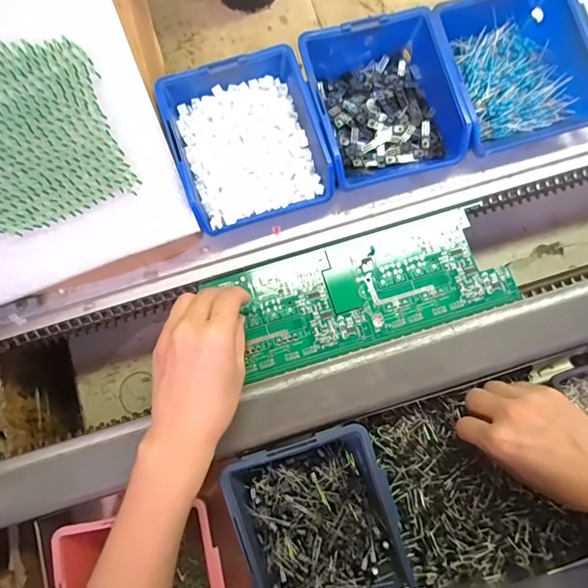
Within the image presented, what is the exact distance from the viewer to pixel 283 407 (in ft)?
1.14

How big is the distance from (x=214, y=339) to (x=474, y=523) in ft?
0.89

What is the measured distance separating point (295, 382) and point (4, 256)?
0.25m

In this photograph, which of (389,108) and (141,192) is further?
(389,108)

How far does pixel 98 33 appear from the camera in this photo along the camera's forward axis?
1.142 ft

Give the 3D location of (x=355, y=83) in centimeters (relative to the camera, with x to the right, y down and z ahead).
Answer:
(5.7, -19.5, 39.9)

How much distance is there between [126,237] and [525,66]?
38.0 cm

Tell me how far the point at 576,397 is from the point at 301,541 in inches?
10.27

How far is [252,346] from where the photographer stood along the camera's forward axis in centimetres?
37.0

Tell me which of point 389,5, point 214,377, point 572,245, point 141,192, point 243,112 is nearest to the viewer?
point 214,377

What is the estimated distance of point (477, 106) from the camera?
0.39m

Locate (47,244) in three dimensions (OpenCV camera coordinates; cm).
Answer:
(-19.0, -3.8, 33.3)

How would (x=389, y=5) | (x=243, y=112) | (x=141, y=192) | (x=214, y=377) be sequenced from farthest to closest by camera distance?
(x=389, y=5), (x=243, y=112), (x=141, y=192), (x=214, y=377)

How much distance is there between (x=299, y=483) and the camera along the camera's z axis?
358 mm

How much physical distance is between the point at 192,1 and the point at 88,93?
0.540 ft

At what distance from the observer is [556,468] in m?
0.29

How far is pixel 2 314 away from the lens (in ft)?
1.19

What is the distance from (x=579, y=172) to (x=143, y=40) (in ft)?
1.34

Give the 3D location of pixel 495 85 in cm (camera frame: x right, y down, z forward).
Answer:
(18.2, -18.9, 39.0)

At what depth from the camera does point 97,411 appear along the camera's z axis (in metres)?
0.45

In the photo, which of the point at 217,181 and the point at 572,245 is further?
the point at 572,245

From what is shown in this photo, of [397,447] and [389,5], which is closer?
[397,447]

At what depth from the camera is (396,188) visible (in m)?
0.39
